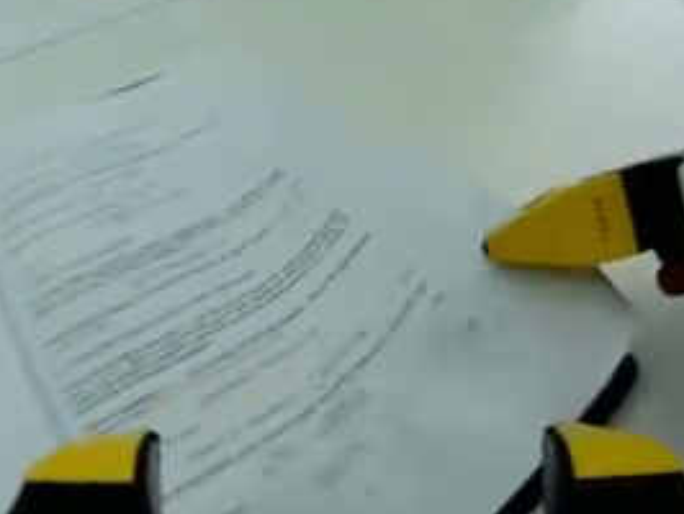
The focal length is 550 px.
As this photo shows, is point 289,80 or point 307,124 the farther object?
point 289,80

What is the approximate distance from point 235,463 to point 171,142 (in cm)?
17.8

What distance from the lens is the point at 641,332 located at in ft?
0.732

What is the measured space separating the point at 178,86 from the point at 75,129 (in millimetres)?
72

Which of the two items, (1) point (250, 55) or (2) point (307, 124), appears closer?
(2) point (307, 124)

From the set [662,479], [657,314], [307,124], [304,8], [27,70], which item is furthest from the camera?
[304,8]

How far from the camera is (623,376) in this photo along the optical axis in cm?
20.7

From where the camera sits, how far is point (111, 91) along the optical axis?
0.318m

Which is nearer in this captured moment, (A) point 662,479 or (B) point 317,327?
(A) point 662,479

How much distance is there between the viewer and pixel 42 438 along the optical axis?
16.5 centimetres

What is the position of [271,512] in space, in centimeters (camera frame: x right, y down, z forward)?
(-2.2, 8.2, 15.8)

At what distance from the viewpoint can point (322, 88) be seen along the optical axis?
336mm

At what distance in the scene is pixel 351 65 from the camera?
1.185ft

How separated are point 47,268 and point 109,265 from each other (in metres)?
0.030

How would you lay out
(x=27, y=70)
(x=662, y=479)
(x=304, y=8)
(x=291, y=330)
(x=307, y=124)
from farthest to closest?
1. (x=304, y=8)
2. (x=27, y=70)
3. (x=307, y=124)
4. (x=291, y=330)
5. (x=662, y=479)

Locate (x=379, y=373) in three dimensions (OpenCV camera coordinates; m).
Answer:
(0.013, 0.043, 0.195)

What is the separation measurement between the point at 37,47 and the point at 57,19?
0.055 metres

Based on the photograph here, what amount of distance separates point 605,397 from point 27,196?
285 mm

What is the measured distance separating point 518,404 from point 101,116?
0.875 ft

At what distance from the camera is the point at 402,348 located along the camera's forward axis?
20.3 centimetres

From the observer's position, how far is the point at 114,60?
0.349 m

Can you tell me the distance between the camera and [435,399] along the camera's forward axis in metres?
0.189

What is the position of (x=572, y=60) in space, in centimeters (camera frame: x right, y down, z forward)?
(19.4, -16.0, 40.3)
